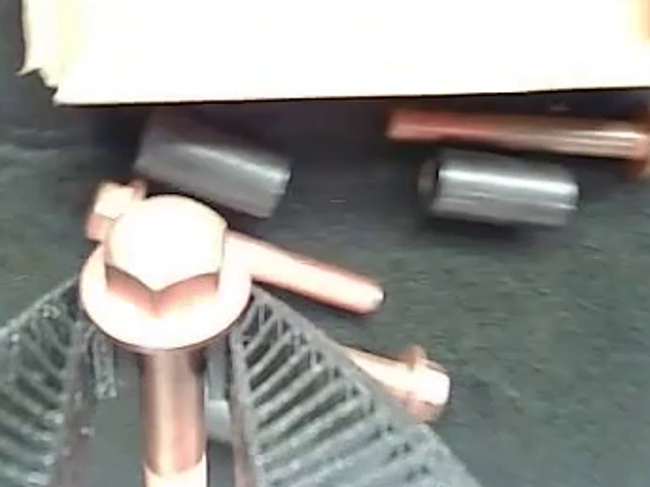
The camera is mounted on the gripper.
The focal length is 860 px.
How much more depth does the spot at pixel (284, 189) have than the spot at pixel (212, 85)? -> 0.043 m
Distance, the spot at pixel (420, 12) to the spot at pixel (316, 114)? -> 0.034 m
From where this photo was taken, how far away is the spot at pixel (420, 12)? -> 0.202 m
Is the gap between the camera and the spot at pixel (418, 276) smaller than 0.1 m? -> nope
